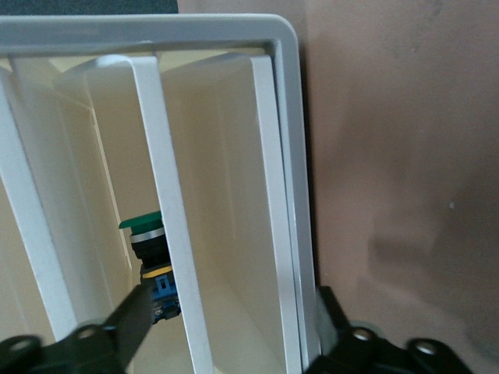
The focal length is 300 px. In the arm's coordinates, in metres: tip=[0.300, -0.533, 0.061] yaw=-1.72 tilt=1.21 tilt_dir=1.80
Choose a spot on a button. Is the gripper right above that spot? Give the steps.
Button: at (152, 261)
Spot straight below the gripper: (339, 270)
Gap right in the image ≈ -0.071 m
Gap up in the image ≈ -0.012 m (measured in the arm's xy plane; from this camera angle, the point appears above the landing spot)
Image right, in the arm's axes = (cos(yaw), sin(yaw)) = (cos(-1.72), sin(-1.72)) = (-0.149, -0.989)
Image up, in the arm's axes = (-sin(yaw), cos(yaw)) = (0.989, -0.149)
Move = gap right × image right + gap up × image up = -0.071 × (-0.149, -0.989) + (-0.012) × (0.989, -0.149) = (-0.001, 0.072) m
Goal = tip + move = (0.300, -0.533) + (-0.001, 0.072) = (0.299, -0.461) m
Length of the move = √((-0.001)² + 0.072²) = 0.072 m
Lined up (within 0.02 m)? 0.072 ≥ 0.02, so no
